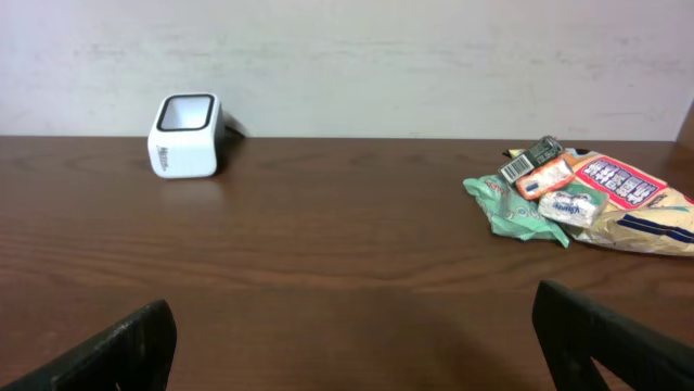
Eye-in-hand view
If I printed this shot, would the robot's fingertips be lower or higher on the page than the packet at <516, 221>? Lower
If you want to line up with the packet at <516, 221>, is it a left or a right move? Right
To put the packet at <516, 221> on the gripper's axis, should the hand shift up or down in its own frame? Down
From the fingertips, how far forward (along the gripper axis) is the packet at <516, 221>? 9.9 inches
